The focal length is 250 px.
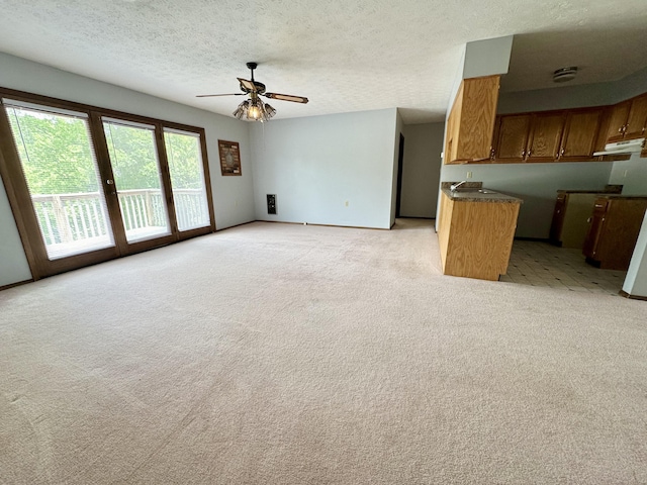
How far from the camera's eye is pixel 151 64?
9.48ft

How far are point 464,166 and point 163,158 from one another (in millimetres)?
5483

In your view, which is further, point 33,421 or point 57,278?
point 57,278

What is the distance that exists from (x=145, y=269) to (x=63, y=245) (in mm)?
1309

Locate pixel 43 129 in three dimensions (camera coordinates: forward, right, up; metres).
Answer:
(2.95, -3.33, 1.34)

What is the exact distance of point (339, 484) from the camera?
3.15 feet

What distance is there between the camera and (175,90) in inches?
150

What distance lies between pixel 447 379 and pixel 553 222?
455 centimetres

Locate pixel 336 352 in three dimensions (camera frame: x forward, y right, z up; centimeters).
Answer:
(171, 9, -76)

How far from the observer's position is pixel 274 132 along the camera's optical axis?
5.91 metres

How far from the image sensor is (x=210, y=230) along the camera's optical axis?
210 inches

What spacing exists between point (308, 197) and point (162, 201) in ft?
9.85

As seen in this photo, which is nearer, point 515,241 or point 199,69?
point 199,69

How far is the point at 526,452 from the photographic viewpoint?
107 centimetres

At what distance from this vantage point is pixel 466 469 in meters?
1.01

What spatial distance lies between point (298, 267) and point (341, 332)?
150 cm

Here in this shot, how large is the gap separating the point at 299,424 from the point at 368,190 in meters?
4.81

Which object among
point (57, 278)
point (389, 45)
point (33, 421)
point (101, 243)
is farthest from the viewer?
point (101, 243)

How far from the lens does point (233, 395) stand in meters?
1.38

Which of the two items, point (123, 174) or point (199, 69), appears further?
point (123, 174)

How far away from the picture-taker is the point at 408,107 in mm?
4902

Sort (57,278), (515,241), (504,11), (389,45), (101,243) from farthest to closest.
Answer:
(515,241) > (101,243) > (57,278) > (389,45) > (504,11)

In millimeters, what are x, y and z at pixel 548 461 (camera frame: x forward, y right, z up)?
(1035, 943, -917)
